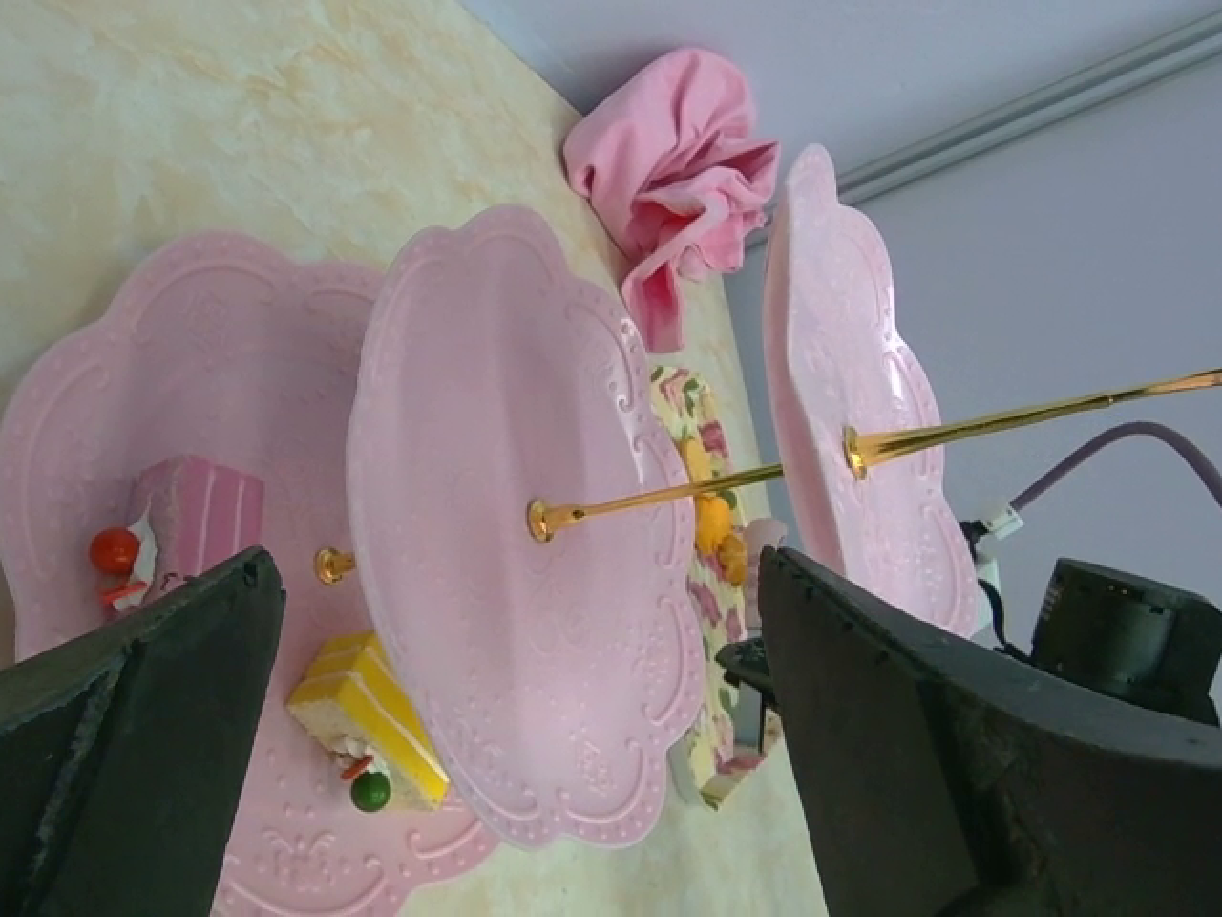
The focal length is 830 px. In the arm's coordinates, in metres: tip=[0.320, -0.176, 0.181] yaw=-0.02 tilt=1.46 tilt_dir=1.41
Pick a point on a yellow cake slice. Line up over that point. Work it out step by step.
Yellow cake slice: pixel (350, 705)
Going straight down, the gripper lands at: (73, 701)
Error right in the picture ≈ 0.082 m
Error up in the picture ≈ 0.011 m
Picture right, in the arm's axes = (cos(yaw), sin(yaw)) = (cos(-0.02), sin(-0.02)) = (1.000, -0.020)
Picture up, in the arm's axes = (-sin(yaw), cos(yaw)) = (0.020, 1.000)
Move = error right * picture right + error up * picture up = 0.082 * (1.000, -0.020) + 0.011 * (0.020, 1.000) = (0.082, 0.009) m
Target = tip + move = (0.320, -0.176) + (0.082, 0.009) = (0.402, -0.167) m
Length of the move = sqrt(0.082^2 + 0.009^2) = 0.082 m
Already lined up (within 0.02 m)? 0.082 >= 0.02, so no
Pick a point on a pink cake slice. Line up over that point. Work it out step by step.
Pink cake slice: pixel (197, 497)
Going straight down, the gripper lands at: (73, 701)
Error right in the picture ≈ 0.007 m
Error up in the picture ≈ 0.059 m
Picture right, in the arm's axes = (cos(yaw), sin(yaw)) = (cos(-0.02), sin(-0.02)) = (1.000, -0.020)
Picture up, in the arm's axes = (-sin(yaw), cos(yaw)) = (0.020, 1.000)
Move = error right * picture right + error up * picture up = 0.007 * (1.000, -0.020) + 0.059 * (0.020, 1.000) = (0.008, 0.059) m
Target = tip + move = (0.320, -0.176) + (0.008, 0.059) = (0.328, -0.117) m
Length of the move = sqrt(0.008^2 + 0.059^2) = 0.060 m
Already lined up (within 0.02 m)? 0.060 >= 0.02, so no
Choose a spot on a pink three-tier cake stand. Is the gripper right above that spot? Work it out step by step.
Pink three-tier cake stand: pixel (422, 396)
Going straight down, the gripper lands at: (73, 701)
Error right in the picture ≈ 0.025 m
Error up in the picture ≈ 0.073 m
Picture right, in the arm's axes = (cos(yaw), sin(yaw)) = (cos(-0.02), sin(-0.02)) = (1.000, -0.020)
Picture up, in the arm's axes = (-sin(yaw), cos(yaw)) = (0.020, 1.000)
Move = error right * picture right + error up * picture up = 0.025 * (1.000, -0.020) + 0.073 * (0.020, 1.000) = (0.026, 0.072) m
Target = tip + move = (0.320, -0.176) + (0.026, 0.072) = (0.346, -0.104) m
Length of the move = sqrt(0.026^2 + 0.072^2) = 0.077 m
Lined up (within 0.02 m)? 0.077 >= 0.02, so no
